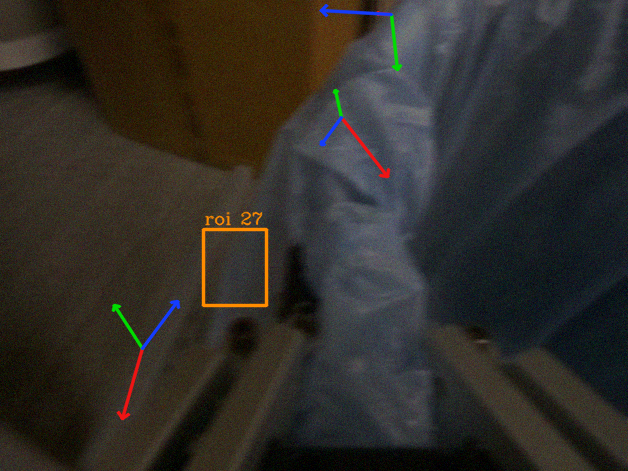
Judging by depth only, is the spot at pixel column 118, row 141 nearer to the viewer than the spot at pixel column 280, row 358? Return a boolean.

False

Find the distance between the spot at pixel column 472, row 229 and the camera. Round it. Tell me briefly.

About 22 centimetres from the camera.

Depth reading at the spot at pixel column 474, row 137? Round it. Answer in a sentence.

It's 19 centimetres away.

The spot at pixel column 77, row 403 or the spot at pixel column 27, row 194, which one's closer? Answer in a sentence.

Pretty sure it's the spot at pixel column 77, row 403.

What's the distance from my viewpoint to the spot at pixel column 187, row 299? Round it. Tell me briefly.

Maybe 43 centimetres.

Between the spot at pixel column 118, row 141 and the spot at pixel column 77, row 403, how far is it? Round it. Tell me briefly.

Roughly 48 centimetres.

